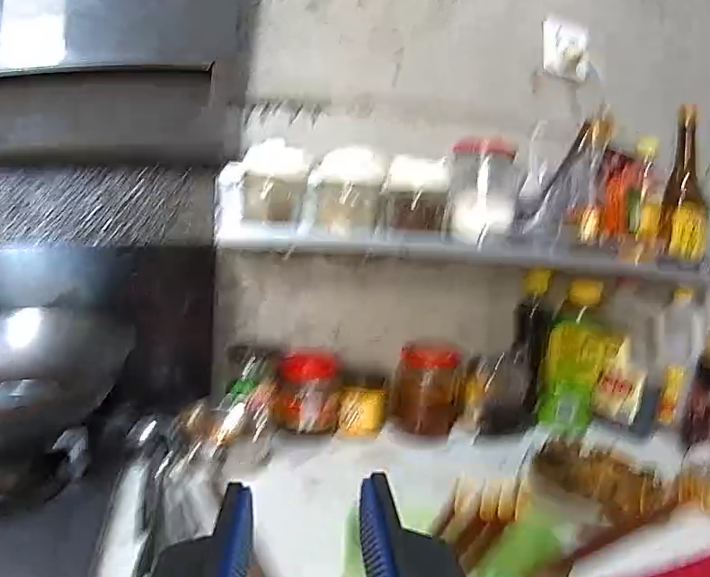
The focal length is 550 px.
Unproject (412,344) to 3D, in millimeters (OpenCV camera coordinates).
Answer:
(86, 83, 825)

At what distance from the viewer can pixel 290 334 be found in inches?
30.85

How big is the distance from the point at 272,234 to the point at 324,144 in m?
0.199

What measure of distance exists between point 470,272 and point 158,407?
0.504 m

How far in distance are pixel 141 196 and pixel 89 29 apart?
0.792 ft

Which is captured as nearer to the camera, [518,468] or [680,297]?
[518,468]

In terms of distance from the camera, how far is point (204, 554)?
0.086m

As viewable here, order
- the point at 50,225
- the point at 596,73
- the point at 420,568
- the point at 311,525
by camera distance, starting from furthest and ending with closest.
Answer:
1. the point at 596,73
2. the point at 50,225
3. the point at 311,525
4. the point at 420,568

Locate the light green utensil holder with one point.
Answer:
[519, 551]

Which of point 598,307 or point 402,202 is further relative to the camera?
point 598,307

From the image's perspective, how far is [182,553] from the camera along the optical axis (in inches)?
3.39

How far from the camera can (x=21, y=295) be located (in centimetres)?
67.5

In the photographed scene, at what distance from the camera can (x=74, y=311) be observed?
69.7 cm

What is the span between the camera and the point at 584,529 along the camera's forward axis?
1.778 feet

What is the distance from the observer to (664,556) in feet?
1.624

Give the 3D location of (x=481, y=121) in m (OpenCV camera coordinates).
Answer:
(0.192, -0.254, 0.798)

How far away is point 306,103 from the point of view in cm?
73.5

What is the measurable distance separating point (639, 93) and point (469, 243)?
1.646 feet
